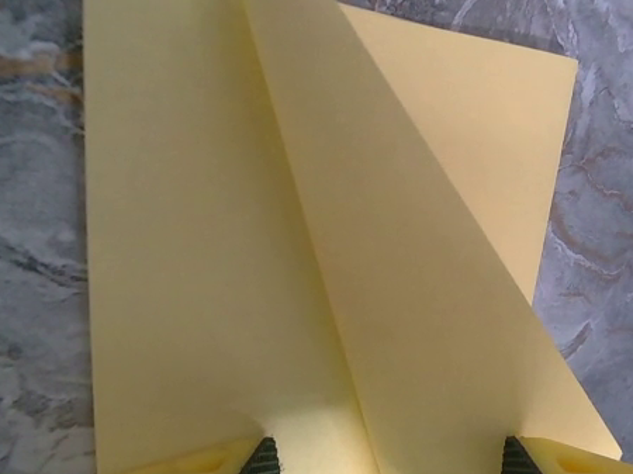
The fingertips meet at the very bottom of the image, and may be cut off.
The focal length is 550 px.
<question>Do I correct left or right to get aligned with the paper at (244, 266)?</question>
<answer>Left.</answer>
